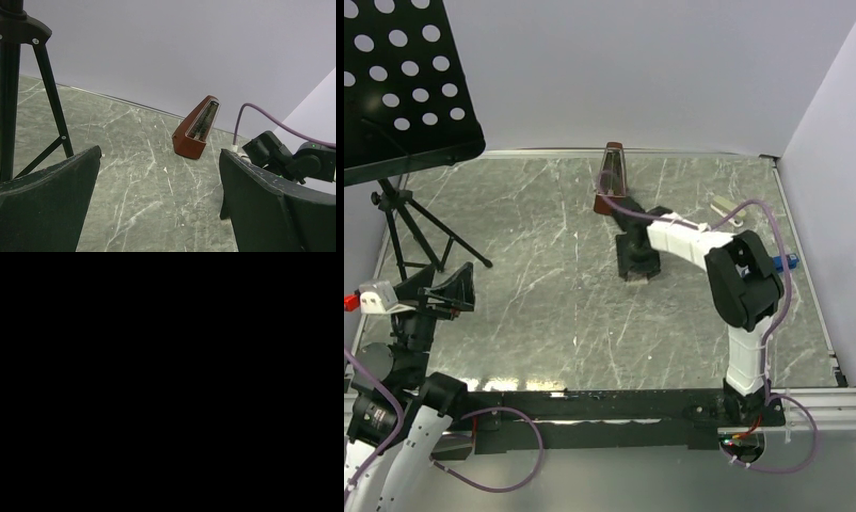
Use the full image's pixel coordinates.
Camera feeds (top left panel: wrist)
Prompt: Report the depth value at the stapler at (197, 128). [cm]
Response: About 64.4 cm.

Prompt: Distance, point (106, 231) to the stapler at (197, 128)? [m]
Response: About 0.383 m.

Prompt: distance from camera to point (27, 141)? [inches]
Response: About 18.1 in.

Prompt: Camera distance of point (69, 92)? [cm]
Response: About 66.7 cm.

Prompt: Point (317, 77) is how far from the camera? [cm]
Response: About 86.6 cm.

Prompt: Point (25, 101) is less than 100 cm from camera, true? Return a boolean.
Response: True

